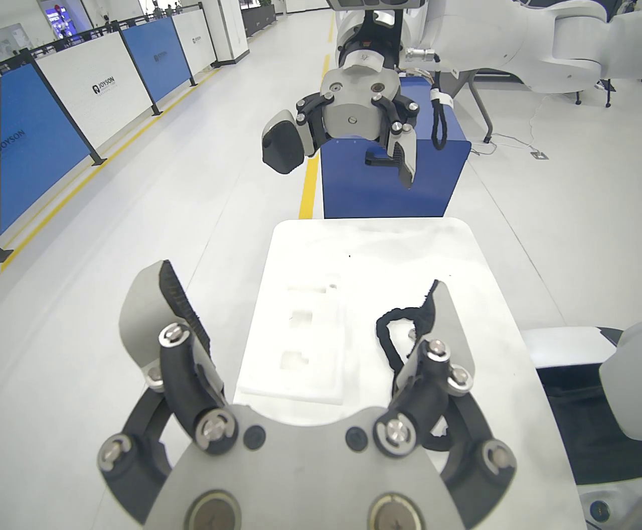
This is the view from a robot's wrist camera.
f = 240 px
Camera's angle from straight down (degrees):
41
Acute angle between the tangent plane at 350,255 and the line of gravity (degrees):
90
